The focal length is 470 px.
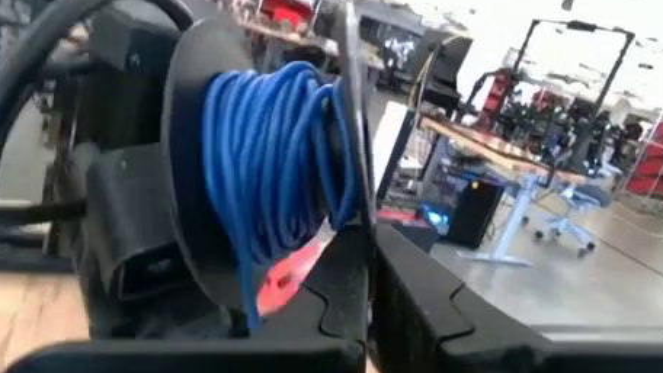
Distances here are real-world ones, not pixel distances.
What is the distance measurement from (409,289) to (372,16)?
572.7 centimetres

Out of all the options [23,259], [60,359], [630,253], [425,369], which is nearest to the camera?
[60,359]

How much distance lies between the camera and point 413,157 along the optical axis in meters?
4.16

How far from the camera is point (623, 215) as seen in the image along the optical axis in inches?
224.36

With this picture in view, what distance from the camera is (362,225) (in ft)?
0.34

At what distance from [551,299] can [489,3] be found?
10.801 ft

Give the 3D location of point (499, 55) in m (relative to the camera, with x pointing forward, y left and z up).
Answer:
(4.522, -1.634, 1.279)

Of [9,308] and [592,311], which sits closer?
[9,308]

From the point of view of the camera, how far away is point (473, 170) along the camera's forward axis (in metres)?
3.74

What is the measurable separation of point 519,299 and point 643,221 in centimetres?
359.5

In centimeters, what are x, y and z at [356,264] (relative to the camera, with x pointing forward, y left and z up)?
(8.2, -0.4, -1.4)

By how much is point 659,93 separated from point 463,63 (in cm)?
232.9

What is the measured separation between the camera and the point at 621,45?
3870 millimetres

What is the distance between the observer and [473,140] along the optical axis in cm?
345.4

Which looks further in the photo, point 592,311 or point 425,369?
point 592,311

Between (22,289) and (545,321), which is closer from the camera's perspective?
(22,289)

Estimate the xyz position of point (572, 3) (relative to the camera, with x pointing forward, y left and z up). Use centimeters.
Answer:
(480.1, -249.9, 190.7)

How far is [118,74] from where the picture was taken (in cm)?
20.0

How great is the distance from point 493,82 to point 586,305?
2.06 m

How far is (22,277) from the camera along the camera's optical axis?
1.797 ft

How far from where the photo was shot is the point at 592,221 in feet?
17.41

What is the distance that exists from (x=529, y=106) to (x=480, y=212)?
43.79 inches

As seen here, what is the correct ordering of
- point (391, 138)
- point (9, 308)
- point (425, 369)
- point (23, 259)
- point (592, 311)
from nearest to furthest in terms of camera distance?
point (425, 369)
point (9, 308)
point (23, 259)
point (391, 138)
point (592, 311)
